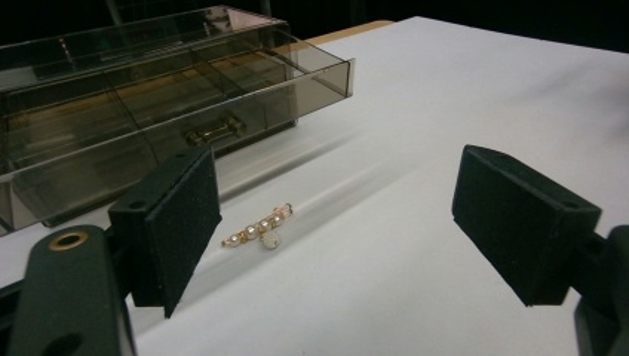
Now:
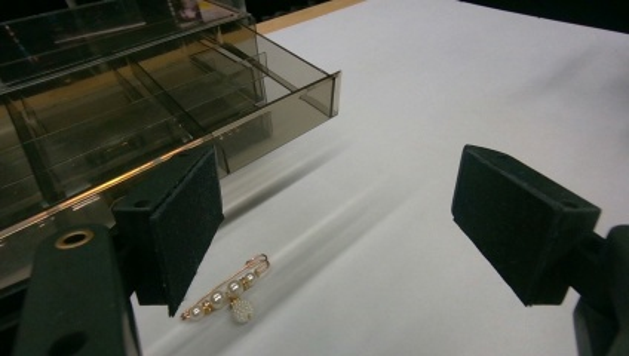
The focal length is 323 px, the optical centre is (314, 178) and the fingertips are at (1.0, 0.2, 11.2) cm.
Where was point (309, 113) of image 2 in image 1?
[327, 94]
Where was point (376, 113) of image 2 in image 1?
[387, 111]
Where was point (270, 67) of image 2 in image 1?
[299, 62]
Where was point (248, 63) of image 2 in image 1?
[282, 61]
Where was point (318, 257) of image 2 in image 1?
[333, 208]
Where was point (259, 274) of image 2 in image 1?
[284, 217]
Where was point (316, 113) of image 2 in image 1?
[334, 94]
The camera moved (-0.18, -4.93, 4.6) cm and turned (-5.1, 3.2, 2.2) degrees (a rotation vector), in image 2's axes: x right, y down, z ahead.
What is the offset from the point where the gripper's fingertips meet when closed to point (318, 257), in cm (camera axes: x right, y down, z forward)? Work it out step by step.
Match in image 1: (333, 208)
Lens distortion: small
With the camera's turn undone = (333, 208) rotated by (5.1, -3.2, -2.2) degrees = (315, 179)
Disparity in y = 179 - 257 = -78 px
Pixels from centre = 179 - 178 = 1 px
Depth = (focal length × move down - pixels from centre × move ahead) / disparity = (323 × (-4.93) - 1 × 4.6) / (-78) = (-1592.39 - 4.6) / (-78) = -1596.99 / (-78) = 20.5 cm
Right of the camera = (x - centre x) × depth / focal length = (318 - 314) × 20.5 / 323 = 0.3 cm
Down from the camera = (y - centre y) × depth / focal length = (257 - 178) × 20.5 / 323 = 5.0 cm
Offset = (right, down, depth) - fingertips = (0.3, 5.0, 20.5) - (1.0, 0.2, 11.2) = (-0.7, 4.8, 9.3) cm
Is that point where the fingertips would close? no
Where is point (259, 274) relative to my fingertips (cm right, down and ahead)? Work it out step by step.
Match in image 1: (284, 217)
Lens distortion: small
With the camera's turn undone = (284, 217) rotated by (5.1, -3.2, -2.2) degrees = (267, 190)
Disparity in y = 190 - 274 = -84 px
Pixels from centre = 190 - 178 = 12 px
Depth = (focal length × move down - pixels from centre × move ahead) / disparity = (323 × (-4.93) - 12 × 4.6) / (-84) = (-1592.39 - 55.2) / (-84) = -1647.59 / (-84) = 19.6 cm
Right of the camera = (x - centre x) × depth / focal length = (259 - 314) × 19.6 / 323 = -3.3 cm
Down from the camera = (y - centre y) × depth / focal length = (274 - 178) × 19.6 / 323 = 5.8 cm
Offset = (right, down, depth) - fingertips = (-3.3, 5.8, 19.6) - (1.0, 0.2, 11.2) = (-4.3, 5.6, 8.4) cm
Is that point where the fingertips would close? no
